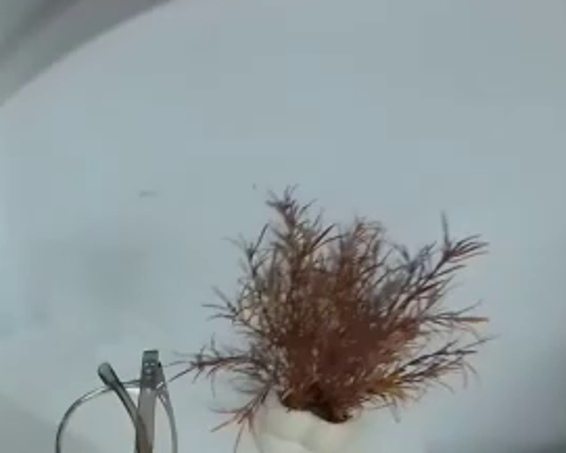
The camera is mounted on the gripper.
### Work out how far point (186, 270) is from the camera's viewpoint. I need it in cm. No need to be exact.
~45 centimeters

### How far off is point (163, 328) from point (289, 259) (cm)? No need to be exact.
~27 centimeters

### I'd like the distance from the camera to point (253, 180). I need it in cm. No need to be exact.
~41 centimeters

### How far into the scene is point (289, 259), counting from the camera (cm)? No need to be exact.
~33 centimeters

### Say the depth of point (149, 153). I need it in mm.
~460 millimeters

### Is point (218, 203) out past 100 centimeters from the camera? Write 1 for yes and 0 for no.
0

